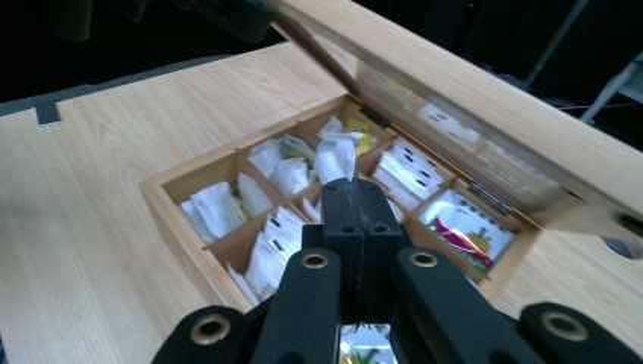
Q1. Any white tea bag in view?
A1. yes

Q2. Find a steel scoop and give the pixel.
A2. I don't see the steel scoop anywhere in the frame.

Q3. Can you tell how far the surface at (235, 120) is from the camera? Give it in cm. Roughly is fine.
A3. 42 cm, roughly.

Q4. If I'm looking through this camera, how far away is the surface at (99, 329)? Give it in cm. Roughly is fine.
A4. 24 cm.

